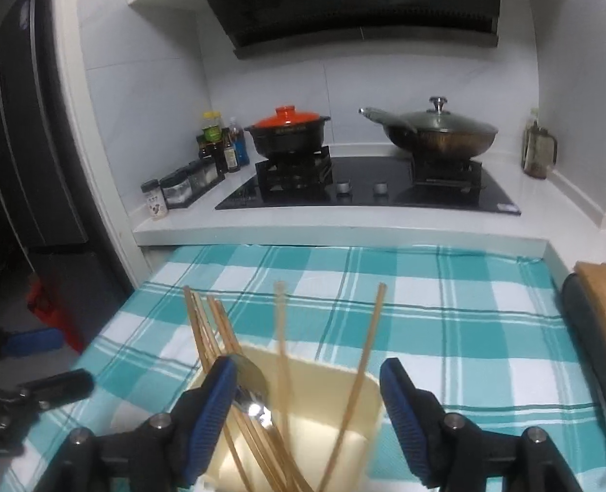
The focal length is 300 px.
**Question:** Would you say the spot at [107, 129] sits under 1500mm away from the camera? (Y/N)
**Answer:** Y

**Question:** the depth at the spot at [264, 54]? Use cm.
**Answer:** 94.6cm

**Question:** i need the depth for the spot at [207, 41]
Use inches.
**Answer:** 37.5in

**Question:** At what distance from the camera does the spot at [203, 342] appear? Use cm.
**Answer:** 24.8cm

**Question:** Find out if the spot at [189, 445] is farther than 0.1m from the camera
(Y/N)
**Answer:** N

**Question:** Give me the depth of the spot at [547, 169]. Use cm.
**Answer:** 72.0cm

